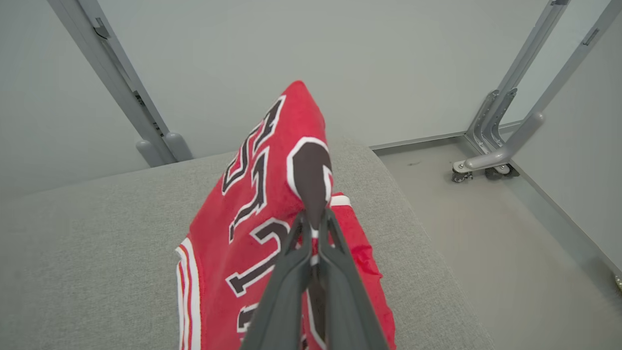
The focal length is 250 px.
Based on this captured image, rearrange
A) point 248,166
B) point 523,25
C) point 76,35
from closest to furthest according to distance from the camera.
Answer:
point 248,166 < point 76,35 < point 523,25

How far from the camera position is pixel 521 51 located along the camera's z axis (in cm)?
64.3

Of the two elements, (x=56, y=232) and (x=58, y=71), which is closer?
(x=56, y=232)

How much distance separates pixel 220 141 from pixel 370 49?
0.450 metres

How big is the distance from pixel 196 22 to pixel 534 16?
2.526ft

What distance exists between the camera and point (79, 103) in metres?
0.495

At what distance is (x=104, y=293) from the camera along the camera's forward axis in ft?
0.794

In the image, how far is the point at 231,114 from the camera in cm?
62.2

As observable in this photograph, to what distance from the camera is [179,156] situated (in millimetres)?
658

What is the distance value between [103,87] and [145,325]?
1.621ft

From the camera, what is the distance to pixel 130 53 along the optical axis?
456 mm

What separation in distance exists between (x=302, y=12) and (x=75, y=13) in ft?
1.273

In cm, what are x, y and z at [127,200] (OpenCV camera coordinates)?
(-24.1, 3.3, 31.8)

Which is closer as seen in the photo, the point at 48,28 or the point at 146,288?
the point at 146,288

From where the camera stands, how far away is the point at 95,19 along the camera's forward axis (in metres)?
0.399

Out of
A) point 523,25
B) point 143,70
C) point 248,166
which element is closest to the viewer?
point 248,166

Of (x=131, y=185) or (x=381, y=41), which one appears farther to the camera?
(x=381, y=41)

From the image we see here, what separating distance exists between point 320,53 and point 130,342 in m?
0.565

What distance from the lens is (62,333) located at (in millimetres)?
217

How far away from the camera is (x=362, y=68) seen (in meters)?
0.594

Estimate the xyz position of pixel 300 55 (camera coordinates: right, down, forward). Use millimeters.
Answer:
(-23, -263, 536)

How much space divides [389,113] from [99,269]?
730 millimetres

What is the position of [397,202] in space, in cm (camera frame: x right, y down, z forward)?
(11.5, 3.7, 32.8)
